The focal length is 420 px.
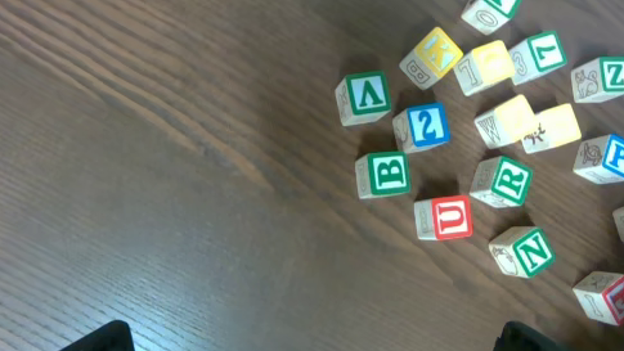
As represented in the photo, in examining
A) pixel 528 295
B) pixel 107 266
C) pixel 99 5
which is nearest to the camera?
pixel 107 266

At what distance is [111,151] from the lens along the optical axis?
29.3cm

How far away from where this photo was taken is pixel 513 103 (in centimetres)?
32.4

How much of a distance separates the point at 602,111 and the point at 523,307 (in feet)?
0.633

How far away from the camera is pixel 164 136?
0.302m

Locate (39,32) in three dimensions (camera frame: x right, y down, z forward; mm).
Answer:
(-191, -99, 295)

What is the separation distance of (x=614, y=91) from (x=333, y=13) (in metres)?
0.239

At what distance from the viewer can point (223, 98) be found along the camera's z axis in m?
0.313

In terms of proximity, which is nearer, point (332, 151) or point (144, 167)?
point (144, 167)

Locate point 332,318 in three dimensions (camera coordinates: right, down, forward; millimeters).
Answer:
(15, 107, 307)

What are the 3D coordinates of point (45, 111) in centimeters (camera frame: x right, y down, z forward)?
(-18.4, -4.4, 28.9)

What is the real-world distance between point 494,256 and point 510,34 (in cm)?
19.3

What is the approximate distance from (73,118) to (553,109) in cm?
35.9

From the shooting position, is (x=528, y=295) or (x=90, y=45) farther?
(x=528, y=295)

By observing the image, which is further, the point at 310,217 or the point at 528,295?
the point at 528,295

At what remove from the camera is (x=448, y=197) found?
30.4cm

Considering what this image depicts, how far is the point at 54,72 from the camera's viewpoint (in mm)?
293

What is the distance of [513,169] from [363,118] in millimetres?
122

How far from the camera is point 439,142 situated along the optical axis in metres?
0.308

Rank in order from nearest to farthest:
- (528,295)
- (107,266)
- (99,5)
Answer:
(107,266)
(99,5)
(528,295)

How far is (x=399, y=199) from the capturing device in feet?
1.079

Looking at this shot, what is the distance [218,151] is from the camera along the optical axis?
30.7 cm

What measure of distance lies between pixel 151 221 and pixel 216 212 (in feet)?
0.150
